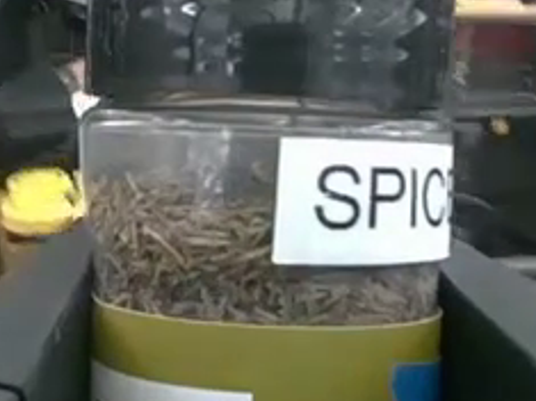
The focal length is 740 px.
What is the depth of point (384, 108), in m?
0.080
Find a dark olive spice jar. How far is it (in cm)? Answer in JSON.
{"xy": [265, 208], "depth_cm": 7.6}
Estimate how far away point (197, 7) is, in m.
0.081
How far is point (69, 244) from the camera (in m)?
0.091
